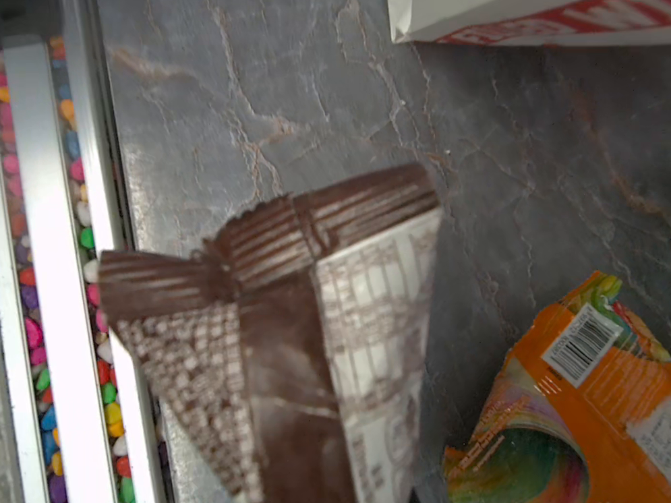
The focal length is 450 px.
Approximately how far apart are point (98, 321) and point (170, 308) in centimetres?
17.5

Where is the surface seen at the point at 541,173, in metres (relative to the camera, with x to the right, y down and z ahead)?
(0.110, -0.039, 0.241)

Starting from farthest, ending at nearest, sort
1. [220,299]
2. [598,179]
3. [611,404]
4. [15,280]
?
[598,179] > [15,280] > [611,404] > [220,299]

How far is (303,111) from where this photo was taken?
0.23 meters

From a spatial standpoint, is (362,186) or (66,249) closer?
(362,186)

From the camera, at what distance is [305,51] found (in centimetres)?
23.6

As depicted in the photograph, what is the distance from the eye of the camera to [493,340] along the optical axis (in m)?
0.23

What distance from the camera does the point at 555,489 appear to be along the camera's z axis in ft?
0.64

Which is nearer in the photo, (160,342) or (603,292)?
(160,342)

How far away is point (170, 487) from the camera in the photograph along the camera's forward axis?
0.23 metres

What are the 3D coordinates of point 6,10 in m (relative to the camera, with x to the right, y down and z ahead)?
(-0.162, -0.111, 0.217)

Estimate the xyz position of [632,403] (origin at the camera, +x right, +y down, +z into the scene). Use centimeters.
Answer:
(12.9, 6.1, 20.1)

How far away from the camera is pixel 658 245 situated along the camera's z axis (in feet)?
0.80

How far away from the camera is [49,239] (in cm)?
22.3

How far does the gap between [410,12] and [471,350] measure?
16.0cm

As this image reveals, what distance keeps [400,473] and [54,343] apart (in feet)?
0.68

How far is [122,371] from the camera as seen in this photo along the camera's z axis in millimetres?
223

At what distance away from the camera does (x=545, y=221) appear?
0.785ft

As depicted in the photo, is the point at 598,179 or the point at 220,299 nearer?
the point at 220,299

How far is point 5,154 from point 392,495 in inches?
9.62

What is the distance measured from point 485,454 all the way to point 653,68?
217 millimetres

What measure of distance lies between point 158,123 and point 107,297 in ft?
0.57

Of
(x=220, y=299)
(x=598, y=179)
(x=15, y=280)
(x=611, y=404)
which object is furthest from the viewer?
(x=598, y=179)
